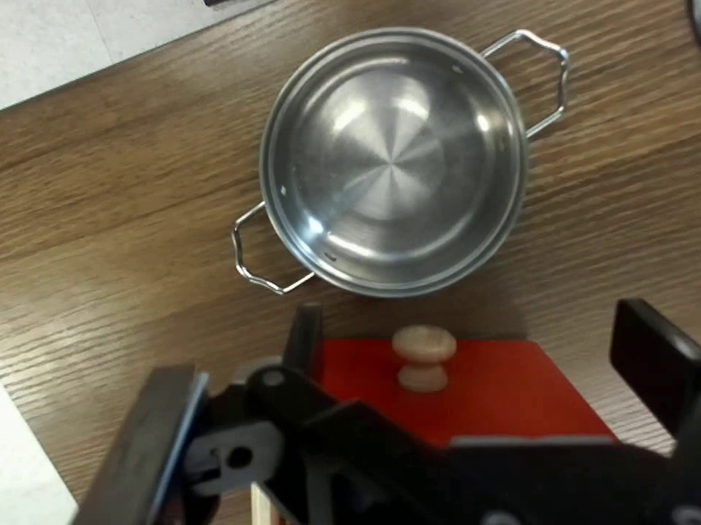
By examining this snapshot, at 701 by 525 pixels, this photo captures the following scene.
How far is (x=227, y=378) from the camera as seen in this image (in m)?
0.263

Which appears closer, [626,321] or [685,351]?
[685,351]

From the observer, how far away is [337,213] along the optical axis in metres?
0.231

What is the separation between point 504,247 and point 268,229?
10.5cm

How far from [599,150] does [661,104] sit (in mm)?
29

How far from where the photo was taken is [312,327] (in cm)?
14.0

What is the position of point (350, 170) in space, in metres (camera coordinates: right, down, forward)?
(0.000, -0.038, 0.221)

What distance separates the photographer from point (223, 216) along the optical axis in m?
0.238

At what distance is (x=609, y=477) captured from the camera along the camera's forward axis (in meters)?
0.085

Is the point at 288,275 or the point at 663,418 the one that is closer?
the point at 663,418

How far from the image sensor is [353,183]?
0.225 metres

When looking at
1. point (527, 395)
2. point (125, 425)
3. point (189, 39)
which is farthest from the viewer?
point (189, 39)

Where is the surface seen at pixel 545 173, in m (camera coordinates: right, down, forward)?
(0.083, -0.038, 0.223)

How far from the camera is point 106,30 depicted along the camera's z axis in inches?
34.89

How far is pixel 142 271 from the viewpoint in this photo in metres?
0.249

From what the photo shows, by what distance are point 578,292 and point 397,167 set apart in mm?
102

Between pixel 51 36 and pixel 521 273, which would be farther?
pixel 51 36

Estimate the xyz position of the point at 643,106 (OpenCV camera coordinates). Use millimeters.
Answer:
(118, -63, 210)

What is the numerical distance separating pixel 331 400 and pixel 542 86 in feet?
0.541

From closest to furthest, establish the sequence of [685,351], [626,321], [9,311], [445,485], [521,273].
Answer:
[445,485], [685,351], [626,321], [521,273], [9,311]

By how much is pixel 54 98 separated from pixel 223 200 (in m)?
0.078

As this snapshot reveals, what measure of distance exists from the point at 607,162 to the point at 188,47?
17.7 cm

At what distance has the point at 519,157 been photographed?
0.626 ft
